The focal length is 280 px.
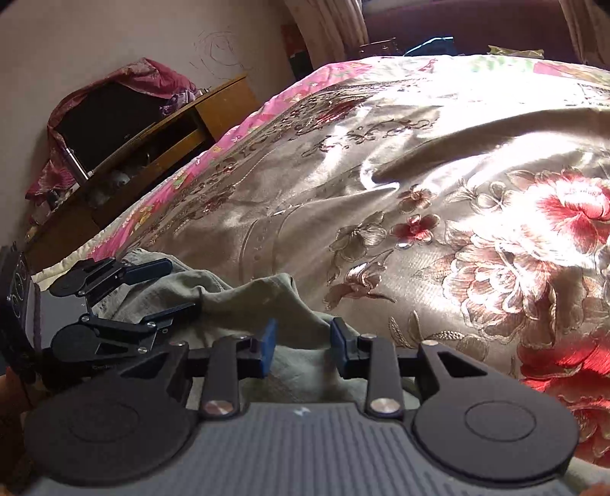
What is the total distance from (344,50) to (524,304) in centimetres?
214.4

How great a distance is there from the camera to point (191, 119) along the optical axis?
3.801 feet

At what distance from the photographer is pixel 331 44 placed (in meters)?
1.644

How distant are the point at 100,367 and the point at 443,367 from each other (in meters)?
0.211

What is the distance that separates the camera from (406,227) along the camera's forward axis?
0.225 m

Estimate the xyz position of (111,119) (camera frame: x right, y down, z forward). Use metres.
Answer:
(-1.009, -0.729, 1.139)

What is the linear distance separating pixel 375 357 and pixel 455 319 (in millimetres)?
96

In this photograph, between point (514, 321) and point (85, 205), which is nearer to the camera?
point (514, 321)

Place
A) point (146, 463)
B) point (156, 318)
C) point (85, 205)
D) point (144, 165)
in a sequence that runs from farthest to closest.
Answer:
point (144, 165)
point (85, 205)
point (156, 318)
point (146, 463)

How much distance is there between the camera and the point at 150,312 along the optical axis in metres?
0.227

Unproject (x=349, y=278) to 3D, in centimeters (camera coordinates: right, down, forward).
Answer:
(3.6, 1.7, 21.0)

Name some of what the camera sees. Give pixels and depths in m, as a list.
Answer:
- bedspread (419, 190): 0.252 m
- wooden desk (161, 145): 1.144 m

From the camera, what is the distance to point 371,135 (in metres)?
0.372

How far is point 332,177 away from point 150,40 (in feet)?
5.994

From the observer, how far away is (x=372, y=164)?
0.319 metres

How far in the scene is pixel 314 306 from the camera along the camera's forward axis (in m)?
0.206

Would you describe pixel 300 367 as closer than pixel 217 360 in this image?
No

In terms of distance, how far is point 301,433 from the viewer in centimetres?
4.9
